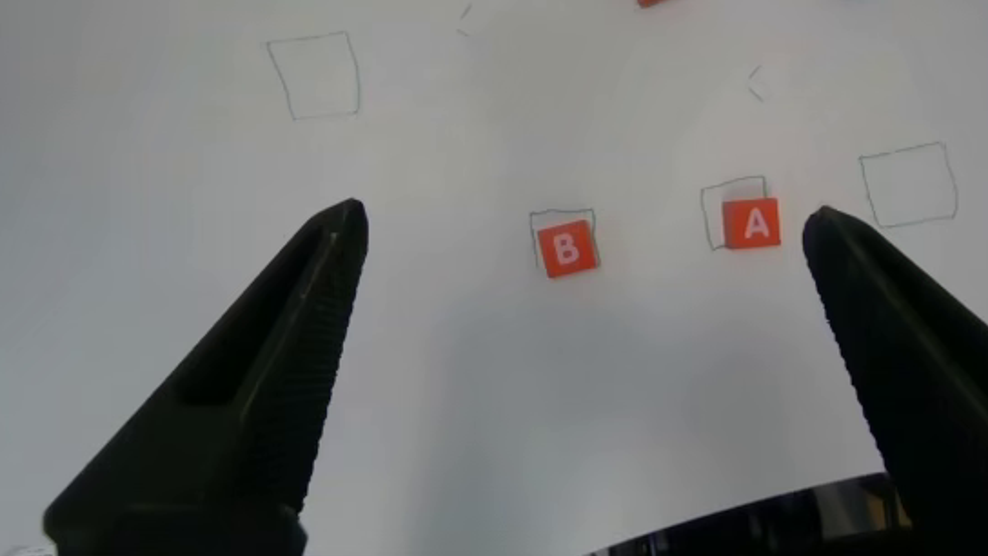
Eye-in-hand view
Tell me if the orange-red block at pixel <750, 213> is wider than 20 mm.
yes
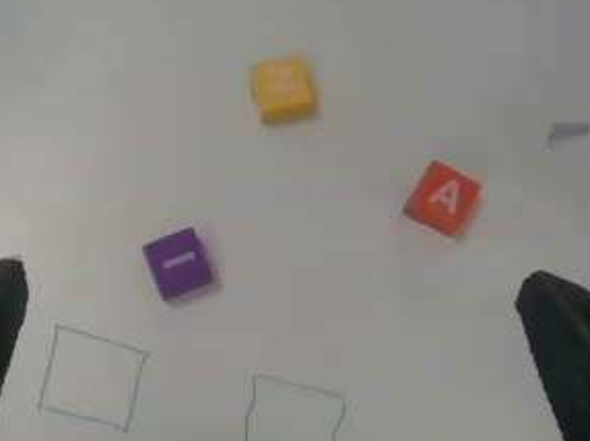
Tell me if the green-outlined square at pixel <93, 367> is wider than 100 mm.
no
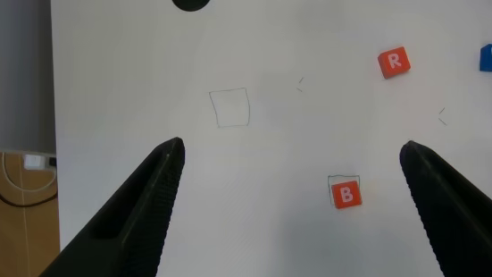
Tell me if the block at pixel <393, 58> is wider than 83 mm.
no
